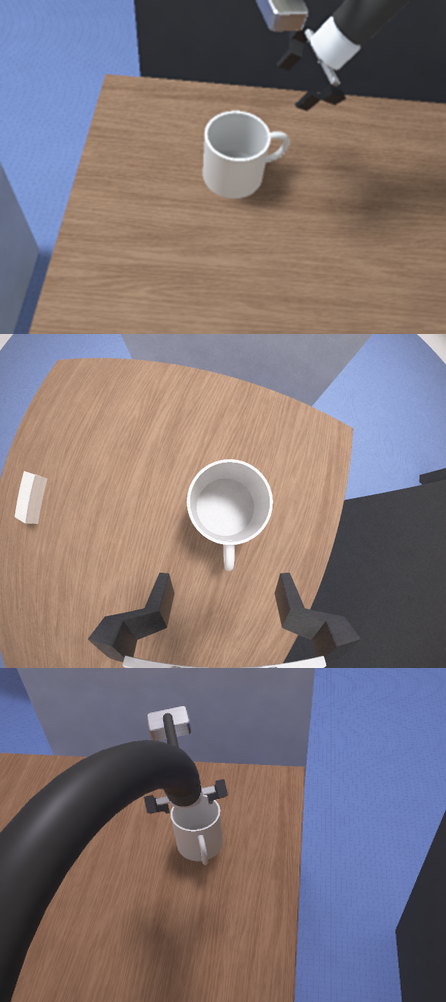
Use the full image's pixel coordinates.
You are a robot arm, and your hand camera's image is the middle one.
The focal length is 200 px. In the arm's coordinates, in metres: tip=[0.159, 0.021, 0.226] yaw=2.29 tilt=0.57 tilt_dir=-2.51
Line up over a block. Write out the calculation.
Block: pixel (30, 498)
Where the gripper would land: (217, 547)
Gap right in the picture ~ -0.341 m
Gap up in the picture ~ 0.065 m
Picture right, in the arm's axes = (cos(yaw), sin(yaw)) = (cos(2.29), sin(2.29)) = (-0.659, 0.752)
Picture up, in the arm's axes = (-sin(yaw), cos(yaw)) = (-0.752, -0.659)
Move = gap right * picture right + gap up * picture up = -0.341 * (-0.659, 0.752) + 0.065 * (-0.752, -0.659) = (0.176, -0.299) m
Goal = tip + move = (0.159, 0.021) + (0.176, -0.299) = (0.335, -0.278) m
Length of the move = sqrt(0.176**2 + (-0.299)**2) = 0.347 m
Already lined up (within 0.02 m)? 0.347 >= 0.02, so no
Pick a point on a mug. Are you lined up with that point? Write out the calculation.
Mug: pixel (229, 504)
Where the gripper would land: (217, 547)
Gap right in the picture ~ 0.017 m
Gap up in the picture ~ 0.062 m
Picture right, in the arm's axes = (cos(yaw), sin(yaw)) = (cos(2.29), sin(2.29)) = (-0.659, 0.752)
Picture up, in the arm's axes = (-sin(yaw), cos(yaw)) = (-0.752, -0.659)
Move = gap right * picture right + gap up * picture up = 0.017 * (-0.659, 0.752) + 0.062 * (-0.752, -0.659) = (-0.058, -0.028) m
Goal = tip + move = (0.159, 0.021) + (-0.058, -0.028) = (0.101, -0.007) m
Length of the move = sqrt((-0.058)**2 + (-0.028)**2) = 0.064 m
Lined up (within 0.02 m)? 0.064 >= 0.02, so no
